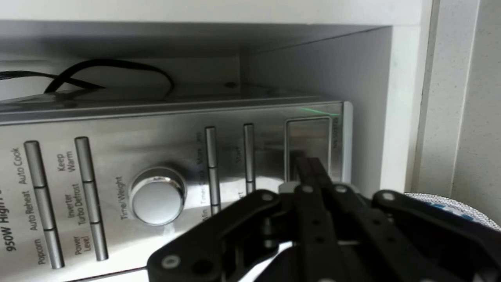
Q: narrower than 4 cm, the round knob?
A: Yes
